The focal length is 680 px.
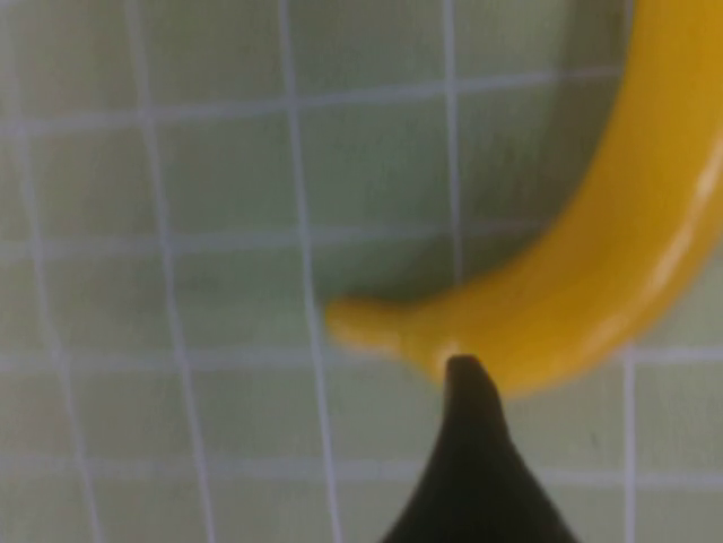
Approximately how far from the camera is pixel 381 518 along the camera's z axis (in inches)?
8.59

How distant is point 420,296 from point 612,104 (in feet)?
0.235

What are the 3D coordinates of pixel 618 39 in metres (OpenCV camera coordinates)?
(0.065, -0.062, 0.173)

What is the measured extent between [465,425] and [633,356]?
11.5cm

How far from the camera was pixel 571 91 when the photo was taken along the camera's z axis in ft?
0.585

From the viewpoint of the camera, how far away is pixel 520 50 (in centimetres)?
17.9

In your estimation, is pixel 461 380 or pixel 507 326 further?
pixel 507 326

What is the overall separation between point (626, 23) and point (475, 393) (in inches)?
4.67

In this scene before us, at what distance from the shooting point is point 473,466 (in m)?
0.081

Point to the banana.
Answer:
[589,282]

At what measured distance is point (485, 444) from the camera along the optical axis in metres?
0.086

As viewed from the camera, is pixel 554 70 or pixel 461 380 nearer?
pixel 461 380

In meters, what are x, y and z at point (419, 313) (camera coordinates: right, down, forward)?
(0.017, 0.008, 0.192)

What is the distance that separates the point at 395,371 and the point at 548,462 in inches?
2.01

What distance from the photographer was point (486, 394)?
102 millimetres

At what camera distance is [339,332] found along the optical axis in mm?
206

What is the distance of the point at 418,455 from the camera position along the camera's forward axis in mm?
210
